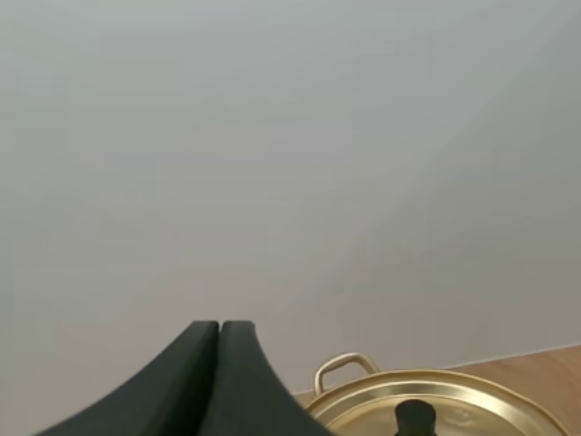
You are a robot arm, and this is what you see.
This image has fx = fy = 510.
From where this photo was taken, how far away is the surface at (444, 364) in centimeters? About 51.1 centimeters.
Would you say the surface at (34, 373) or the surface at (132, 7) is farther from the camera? The surface at (34, 373).
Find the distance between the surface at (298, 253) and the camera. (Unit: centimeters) About 47.8 centimeters.
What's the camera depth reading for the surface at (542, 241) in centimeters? About 48.4 centimeters.
